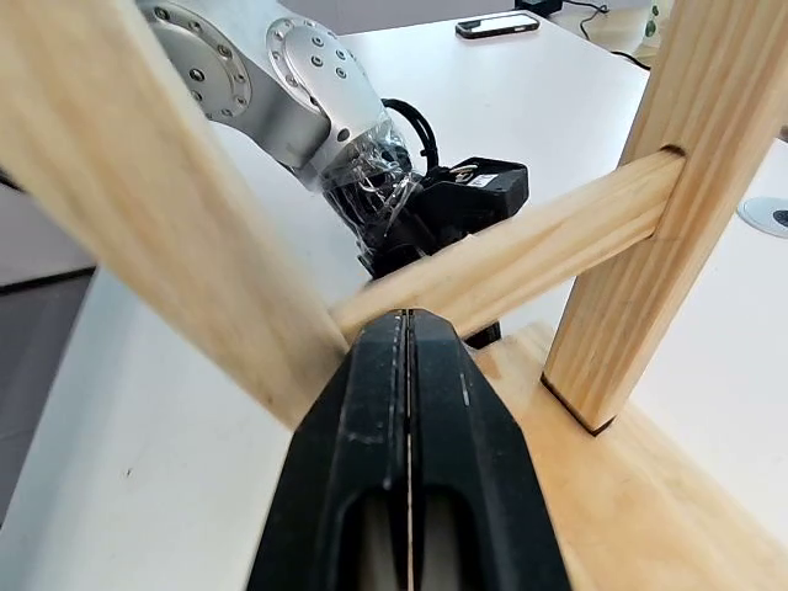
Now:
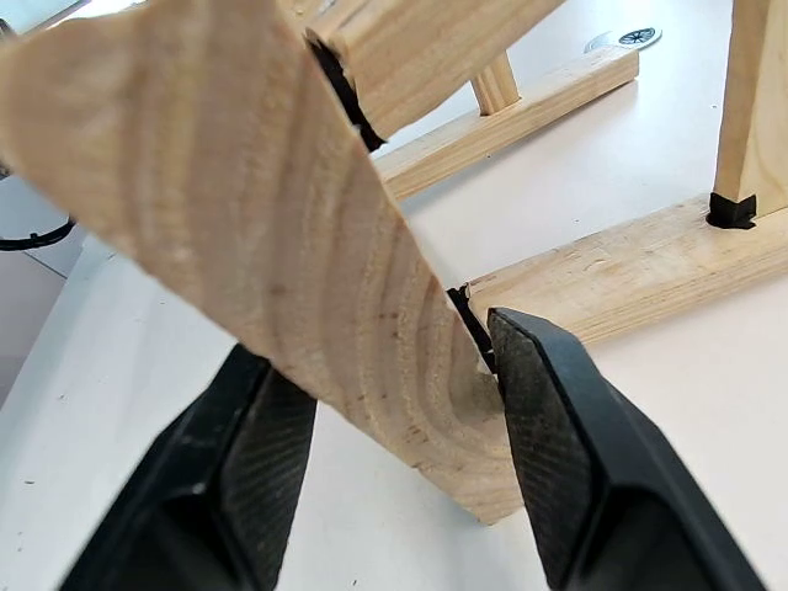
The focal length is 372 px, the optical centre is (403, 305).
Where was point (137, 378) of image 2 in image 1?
[230, 471]
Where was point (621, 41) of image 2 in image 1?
[770, 218]
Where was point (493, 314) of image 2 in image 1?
on the gripper
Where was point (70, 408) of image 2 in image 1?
[132, 483]
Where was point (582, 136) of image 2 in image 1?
[752, 333]
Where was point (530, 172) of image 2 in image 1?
[701, 358]
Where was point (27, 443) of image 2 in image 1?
[66, 518]
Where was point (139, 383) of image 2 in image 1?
[234, 480]
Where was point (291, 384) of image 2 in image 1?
on the gripper
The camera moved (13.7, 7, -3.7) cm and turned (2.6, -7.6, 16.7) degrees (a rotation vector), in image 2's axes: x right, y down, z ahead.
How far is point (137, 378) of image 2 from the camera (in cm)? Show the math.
Same point in image 1: (230, 471)
Lens distortion: small
Corrected for the turn = (230, 471) rotated by (-2.6, 7.6, -16.7) degrees = (338, 519)
Shift in x = 338 - 137 = 201 px
Pixels from centre = 338 - 403 = -65 px
Depth = (focal length * move right - pixels from centre * move ahead) / shift = (372 * 13.7 - (-65) * (-3.7)) / 201 = (5096.4 - 240.5) / 201 = 4855.9 / 201 = 24.2 cm
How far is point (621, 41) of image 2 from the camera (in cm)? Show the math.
Same point in image 1: (770, 218)
Lens distortion: small
Corrected for the turn = (770, 218) rotated by (-2.6, 7.6, -16.7) degrees = (827, 101)
Shift in x = 827 - 621 = 206 px
Pixels from centre = 827 - 403 = 424 px
Depth = (focal length * move right - pixels from centre * move ahead) / shift = (372 * 13.7 - 424 * (-3.7)) / 206 = (5096.4 - (-1568.8)) / 206 = 6665.2 / 206 = 32.4 cm
